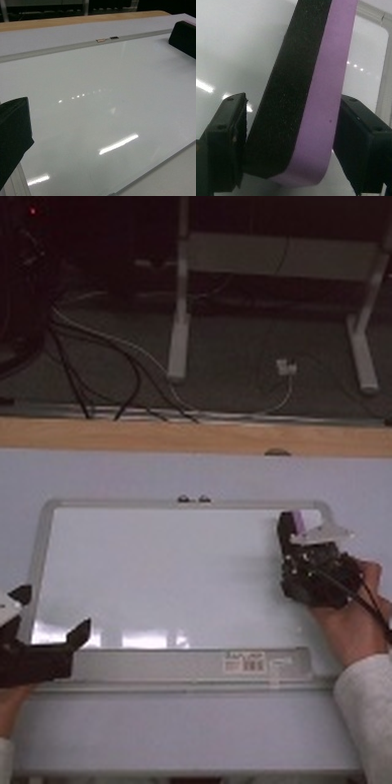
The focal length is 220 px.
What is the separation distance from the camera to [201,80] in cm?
12.5

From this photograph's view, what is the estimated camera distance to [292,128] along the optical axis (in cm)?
7.1

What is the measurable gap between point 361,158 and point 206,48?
111 mm

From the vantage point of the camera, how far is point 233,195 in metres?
0.11

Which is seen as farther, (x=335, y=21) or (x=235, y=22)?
(x=235, y=22)

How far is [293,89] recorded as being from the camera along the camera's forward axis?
0.08m

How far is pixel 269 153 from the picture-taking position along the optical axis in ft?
0.22

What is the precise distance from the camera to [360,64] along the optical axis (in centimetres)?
16.6

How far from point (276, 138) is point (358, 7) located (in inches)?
6.29

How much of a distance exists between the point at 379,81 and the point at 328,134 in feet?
0.35

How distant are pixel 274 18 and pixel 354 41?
0.06 metres

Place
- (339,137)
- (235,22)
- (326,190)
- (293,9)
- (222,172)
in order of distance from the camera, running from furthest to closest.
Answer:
(293,9)
(235,22)
(326,190)
(339,137)
(222,172)

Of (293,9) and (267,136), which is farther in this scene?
(293,9)

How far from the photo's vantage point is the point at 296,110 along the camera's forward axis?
0.240ft

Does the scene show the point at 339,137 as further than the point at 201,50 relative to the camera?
No

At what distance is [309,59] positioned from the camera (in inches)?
3.18

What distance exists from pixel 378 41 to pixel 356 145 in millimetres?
128

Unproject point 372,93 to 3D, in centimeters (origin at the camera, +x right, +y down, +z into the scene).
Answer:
(5.3, -0.3, 15.9)

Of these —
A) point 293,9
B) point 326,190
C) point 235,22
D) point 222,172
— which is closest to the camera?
point 222,172

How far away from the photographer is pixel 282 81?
0.253 feet

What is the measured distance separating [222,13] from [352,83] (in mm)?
102

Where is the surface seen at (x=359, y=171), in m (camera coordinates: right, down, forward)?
(0.021, 0.024, 0.075)

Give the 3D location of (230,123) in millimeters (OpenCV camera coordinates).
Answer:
(-20, 8, 67)
